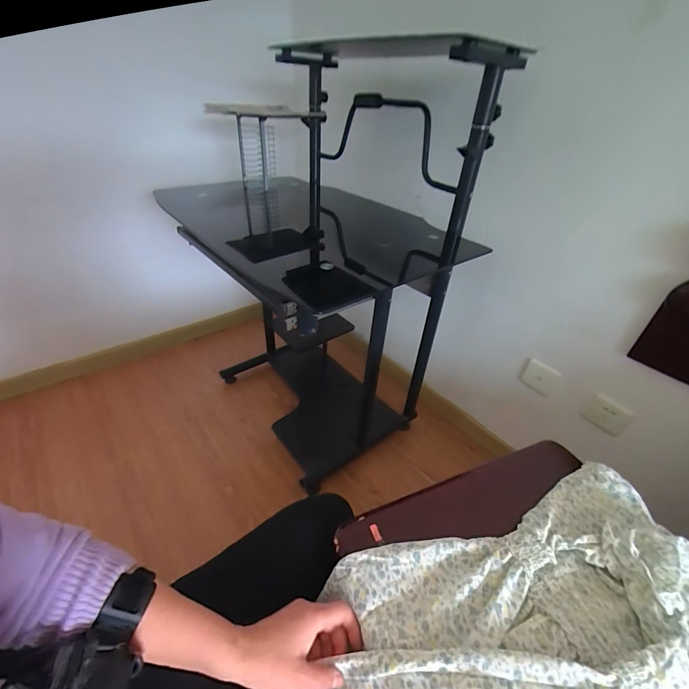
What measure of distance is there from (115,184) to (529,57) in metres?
1.100

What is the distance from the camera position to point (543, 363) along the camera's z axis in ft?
3.445

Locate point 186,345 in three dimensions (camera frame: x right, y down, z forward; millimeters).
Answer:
(-808, 4, 1762)

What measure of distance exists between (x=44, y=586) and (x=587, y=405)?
115.4cm

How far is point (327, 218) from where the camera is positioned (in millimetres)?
1440

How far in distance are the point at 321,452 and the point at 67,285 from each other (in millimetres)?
1074

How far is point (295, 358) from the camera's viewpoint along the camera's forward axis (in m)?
1.650

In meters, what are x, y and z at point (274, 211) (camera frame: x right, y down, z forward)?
(-0.292, -0.559, 1.446)

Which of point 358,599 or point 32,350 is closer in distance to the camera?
point 358,599

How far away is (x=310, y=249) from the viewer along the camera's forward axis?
1.378 m

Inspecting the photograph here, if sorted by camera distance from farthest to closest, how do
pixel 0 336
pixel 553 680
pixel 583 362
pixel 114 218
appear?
pixel 0 336, pixel 114 218, pixel 583 362, pixel 553 680

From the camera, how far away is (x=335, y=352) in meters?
1.907

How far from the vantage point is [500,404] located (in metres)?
1.180

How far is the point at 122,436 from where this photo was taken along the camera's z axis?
4.297ft

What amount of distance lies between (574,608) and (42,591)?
0.535 m

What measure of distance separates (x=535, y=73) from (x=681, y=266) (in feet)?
1.670

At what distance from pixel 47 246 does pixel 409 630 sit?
1434mm

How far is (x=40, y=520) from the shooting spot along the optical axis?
325mm

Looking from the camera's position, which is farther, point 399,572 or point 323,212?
point 323,212

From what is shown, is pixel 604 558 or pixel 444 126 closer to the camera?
pixel 604 558

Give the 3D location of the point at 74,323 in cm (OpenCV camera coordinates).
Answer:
(-102.8, -8.1, 131.4)

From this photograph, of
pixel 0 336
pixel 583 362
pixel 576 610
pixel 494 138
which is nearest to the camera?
pixel 576 610

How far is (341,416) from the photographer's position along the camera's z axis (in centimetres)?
135.2
